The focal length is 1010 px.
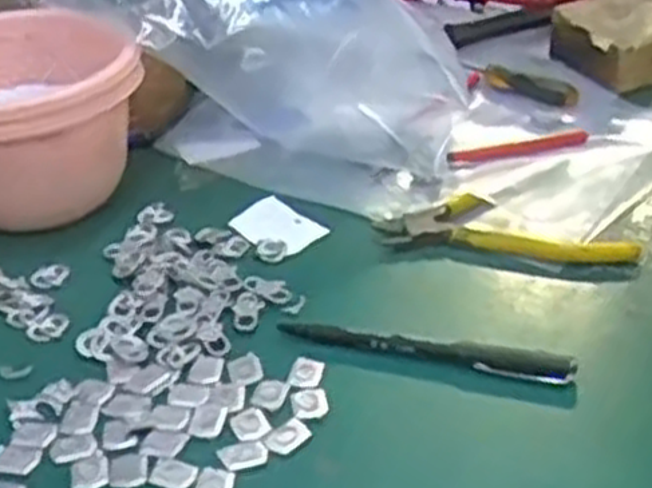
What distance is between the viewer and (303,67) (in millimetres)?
726

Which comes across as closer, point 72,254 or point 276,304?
point 276,304

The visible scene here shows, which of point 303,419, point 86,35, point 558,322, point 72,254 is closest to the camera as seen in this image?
point 303,419

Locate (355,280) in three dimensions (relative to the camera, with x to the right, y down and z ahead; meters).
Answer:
(0.017, 0.021, 0.576)

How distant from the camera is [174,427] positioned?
478 mm

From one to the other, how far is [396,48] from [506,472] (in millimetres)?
342

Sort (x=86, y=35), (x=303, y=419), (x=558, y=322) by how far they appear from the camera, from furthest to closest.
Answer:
(x=86, y=35) → (x=558, y=322) → (x=303, y=419)

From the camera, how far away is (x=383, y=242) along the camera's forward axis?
60.3cm

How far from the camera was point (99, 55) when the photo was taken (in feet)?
2.246

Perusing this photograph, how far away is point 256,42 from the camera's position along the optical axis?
724mm

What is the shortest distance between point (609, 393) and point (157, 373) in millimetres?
224

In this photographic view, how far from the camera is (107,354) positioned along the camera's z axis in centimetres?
52.6

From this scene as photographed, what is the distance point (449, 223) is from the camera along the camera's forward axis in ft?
2.008

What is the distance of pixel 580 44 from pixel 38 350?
49.6cm

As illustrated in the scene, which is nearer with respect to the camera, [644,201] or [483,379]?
[483,379]

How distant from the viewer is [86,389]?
503 mm

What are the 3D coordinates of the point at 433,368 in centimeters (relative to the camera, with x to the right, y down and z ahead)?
(5.4, 6.2, 50.3)

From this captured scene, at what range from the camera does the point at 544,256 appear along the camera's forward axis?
58.2 cm

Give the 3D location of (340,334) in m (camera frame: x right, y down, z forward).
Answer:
(0.008, 0.047, 0.523)

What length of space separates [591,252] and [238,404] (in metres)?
0.226

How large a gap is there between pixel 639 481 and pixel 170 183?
371mm

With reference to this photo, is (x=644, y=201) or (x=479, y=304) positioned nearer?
(x=479, y=304)

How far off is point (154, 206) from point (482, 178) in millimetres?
211
